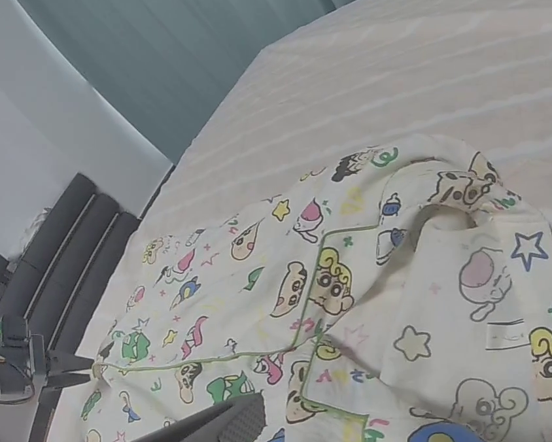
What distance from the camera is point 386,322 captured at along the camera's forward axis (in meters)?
0.22

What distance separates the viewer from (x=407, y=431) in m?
0.14

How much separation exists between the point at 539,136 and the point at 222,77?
6.092 ft

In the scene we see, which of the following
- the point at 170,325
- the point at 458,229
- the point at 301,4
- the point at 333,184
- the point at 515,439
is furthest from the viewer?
the point at 301,4

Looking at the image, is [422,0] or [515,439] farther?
[422,0]

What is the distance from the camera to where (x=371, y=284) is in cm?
23.0

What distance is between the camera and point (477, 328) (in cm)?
16.1

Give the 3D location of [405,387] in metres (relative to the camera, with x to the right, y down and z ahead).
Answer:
(0.068, 0.096, 0.171)

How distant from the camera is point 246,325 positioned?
31.2 centimetres

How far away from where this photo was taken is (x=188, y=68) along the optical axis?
187.9 centimetres

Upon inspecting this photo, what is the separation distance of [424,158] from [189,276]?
0.32 meters

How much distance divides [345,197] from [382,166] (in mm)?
40

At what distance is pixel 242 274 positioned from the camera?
37.4 centimetres

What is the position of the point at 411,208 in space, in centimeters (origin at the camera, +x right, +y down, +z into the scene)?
(8.8, -0.9, 21.2)

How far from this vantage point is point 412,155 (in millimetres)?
245

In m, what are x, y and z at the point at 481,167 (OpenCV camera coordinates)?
(0.154, -0.044, 0.225)

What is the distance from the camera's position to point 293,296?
0.928 feet

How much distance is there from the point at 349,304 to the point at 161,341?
0.26 meters

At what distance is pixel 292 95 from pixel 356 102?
238mm

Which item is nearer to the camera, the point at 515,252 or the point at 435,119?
the point at 515,252

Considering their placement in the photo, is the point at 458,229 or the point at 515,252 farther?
the point at 458,229

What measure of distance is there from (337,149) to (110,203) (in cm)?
210.9

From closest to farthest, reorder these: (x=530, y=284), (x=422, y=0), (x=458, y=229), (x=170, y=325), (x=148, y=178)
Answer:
(x=530, y=284) < (x=458, y=229) < (x=170, y=325) < (x=422, y=0) < (x=148, y=178)
